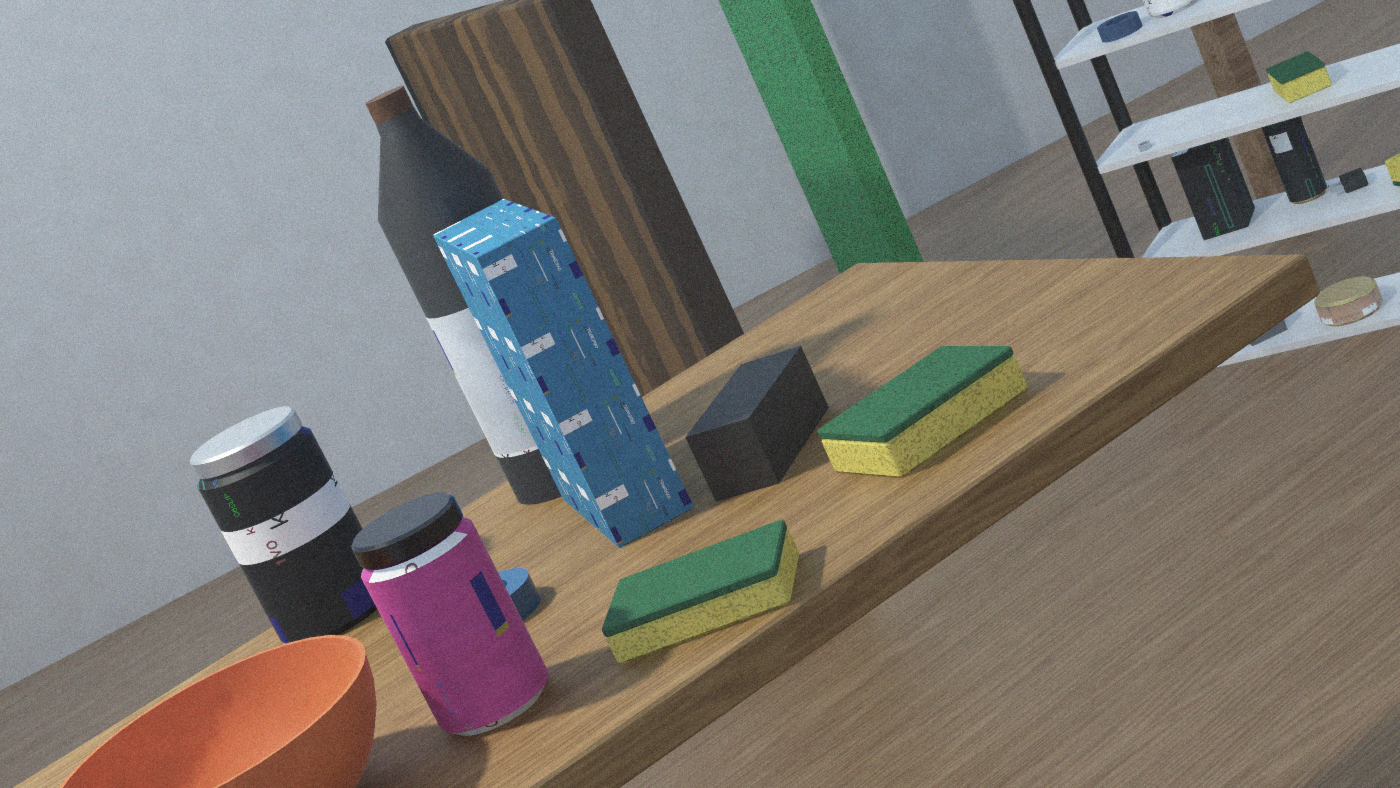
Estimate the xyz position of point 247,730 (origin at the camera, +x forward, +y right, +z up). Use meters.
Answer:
(1.375, -0.270, -0.201)

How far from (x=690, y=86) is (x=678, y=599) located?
3274 millimetres

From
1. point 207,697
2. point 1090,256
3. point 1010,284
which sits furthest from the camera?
point 1090,256

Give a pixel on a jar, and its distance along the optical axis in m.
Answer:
(286, 523), 1.572 m

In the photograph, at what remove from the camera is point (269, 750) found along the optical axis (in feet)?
4.490

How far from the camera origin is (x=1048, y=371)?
57.77 inches

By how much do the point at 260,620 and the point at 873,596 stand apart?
2.857m

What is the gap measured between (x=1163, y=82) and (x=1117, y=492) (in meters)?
2.049

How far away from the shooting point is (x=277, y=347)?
4370mm

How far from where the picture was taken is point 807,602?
129.4cm

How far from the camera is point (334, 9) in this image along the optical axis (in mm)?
4295

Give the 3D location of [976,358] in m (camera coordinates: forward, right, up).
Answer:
(1.450, 0.174, 0.022)

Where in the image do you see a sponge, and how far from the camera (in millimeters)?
(922, 410), 1409 millimeters

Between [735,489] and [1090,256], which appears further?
[1090,256]

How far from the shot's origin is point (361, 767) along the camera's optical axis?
1.272 metres

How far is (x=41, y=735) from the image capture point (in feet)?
12.983

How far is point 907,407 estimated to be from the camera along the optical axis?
55.93 inches

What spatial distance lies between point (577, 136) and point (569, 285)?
1.393m

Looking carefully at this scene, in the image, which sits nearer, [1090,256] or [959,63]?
[1090,256]
